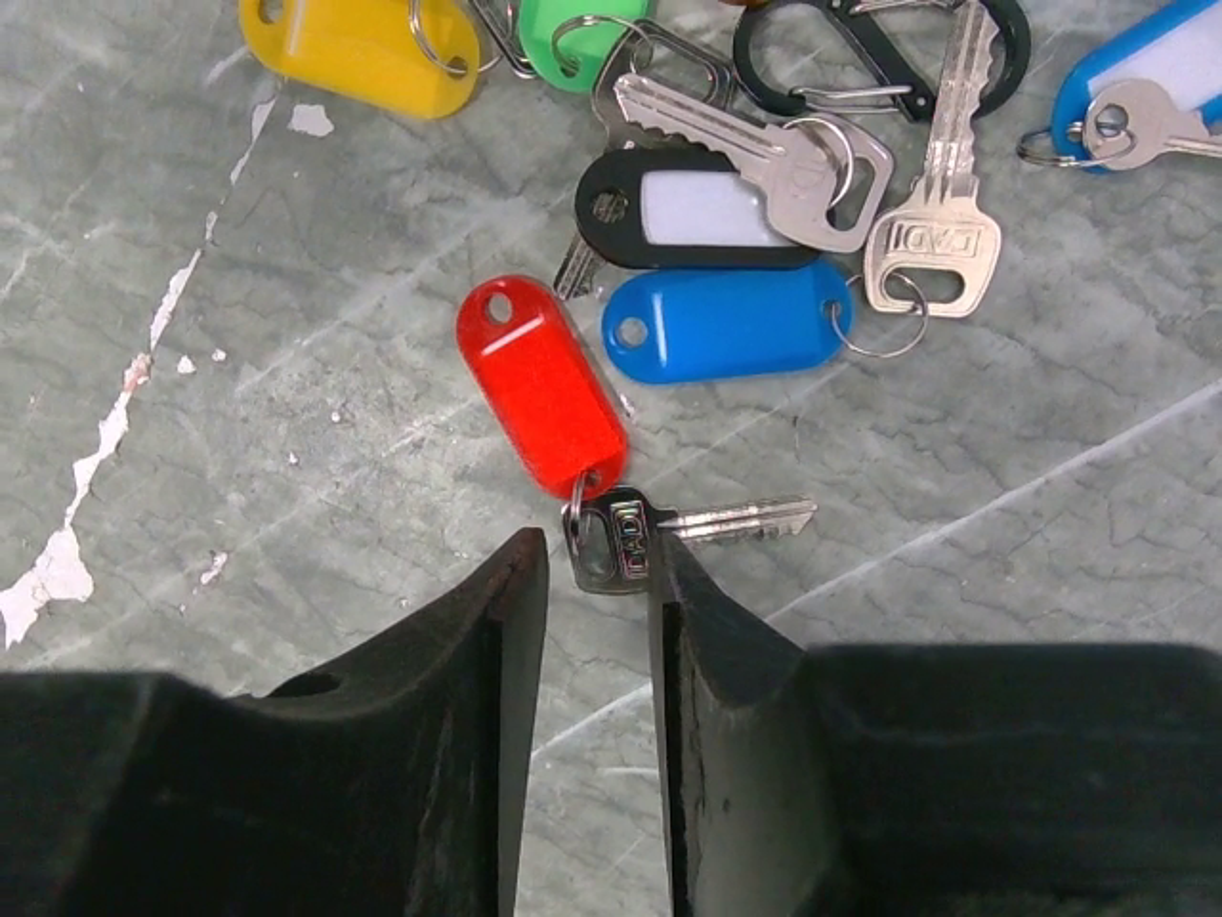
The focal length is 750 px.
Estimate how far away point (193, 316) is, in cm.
16.2
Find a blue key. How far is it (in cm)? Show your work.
Pixel: (676, 325)
Opposite edges: (604, 332), (852, 314)
Apparent span = √((852 - 604)² + (332 - 314)²) = 249 px
Physical span ≈ 4.8 cm
Depth = focal length · physical span / apparent span = 750 · 4.8 / 249 = 14.5 cm
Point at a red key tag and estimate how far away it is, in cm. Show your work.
Pixel: (520, 348)
Opposite edges: (485, 282), (597, 493)
Apparent span = √((597 - 485)² + (493 - 282)²) = 239 px
Physical span ≈ 4.9 cm
Depth = focal length · physical span / apparent span = 750 · 4.9 / 239 = 15.4 cm
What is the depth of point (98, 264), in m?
0.161
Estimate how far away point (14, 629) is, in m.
0.186
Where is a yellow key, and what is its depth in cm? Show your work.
Pixel: (354, 48)
Opposite edges: (258, 59), (478, 59)
Apparent span = 478 - 258 = 220 px
Physical span ≈ 4.4 cm
Depth = focal length · physical span / apparent span = 750 · 4.4 / 220 = 15.0 cm
